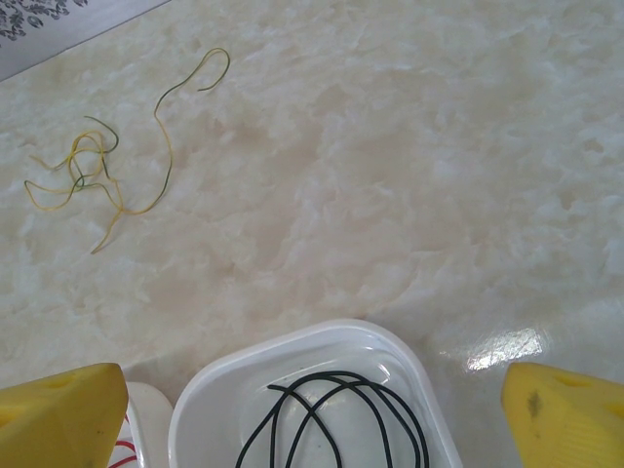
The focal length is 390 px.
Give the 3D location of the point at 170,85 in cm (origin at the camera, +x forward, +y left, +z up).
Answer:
(41.0, 15.3, 16.4)

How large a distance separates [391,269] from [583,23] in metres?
0.260

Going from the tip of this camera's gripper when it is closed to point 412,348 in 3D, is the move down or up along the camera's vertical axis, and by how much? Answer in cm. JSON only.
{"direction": "down", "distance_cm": 4.4}

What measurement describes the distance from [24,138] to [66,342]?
256 millimetres

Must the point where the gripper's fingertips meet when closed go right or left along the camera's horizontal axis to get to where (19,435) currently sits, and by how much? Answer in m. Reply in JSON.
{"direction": "left", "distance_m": 0.048}

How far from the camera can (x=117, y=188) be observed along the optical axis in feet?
1.271

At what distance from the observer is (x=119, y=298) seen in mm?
350

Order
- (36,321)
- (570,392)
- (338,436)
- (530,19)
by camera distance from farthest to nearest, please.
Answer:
(36,321), (530,19), (338,436), (570,392)

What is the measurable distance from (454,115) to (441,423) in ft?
0.783

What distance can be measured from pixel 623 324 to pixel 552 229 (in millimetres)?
74

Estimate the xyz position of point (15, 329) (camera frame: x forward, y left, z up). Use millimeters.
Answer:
(369, 289, -88)

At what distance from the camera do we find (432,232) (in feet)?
0.974

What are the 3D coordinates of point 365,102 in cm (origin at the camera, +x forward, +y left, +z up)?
(34.4, -4.8, 12.2)

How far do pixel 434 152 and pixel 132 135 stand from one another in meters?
0.306

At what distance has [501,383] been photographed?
0.841ft

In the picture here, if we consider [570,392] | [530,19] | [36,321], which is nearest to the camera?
[570,392]

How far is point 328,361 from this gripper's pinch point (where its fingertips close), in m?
0.198

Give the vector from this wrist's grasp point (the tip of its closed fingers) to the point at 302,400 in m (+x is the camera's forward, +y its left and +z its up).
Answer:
(0.185, 0.008, -0.083)

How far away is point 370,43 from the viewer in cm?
36.1

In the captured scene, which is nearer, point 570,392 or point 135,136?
point 570,392

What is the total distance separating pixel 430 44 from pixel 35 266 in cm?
44.0

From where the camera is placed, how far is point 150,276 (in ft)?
1.143

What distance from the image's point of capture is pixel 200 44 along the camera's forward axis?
1.364 ft

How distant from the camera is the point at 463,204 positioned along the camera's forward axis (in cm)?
29.7

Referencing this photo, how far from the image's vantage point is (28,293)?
14.85 inches

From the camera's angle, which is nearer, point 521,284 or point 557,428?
point 557,428
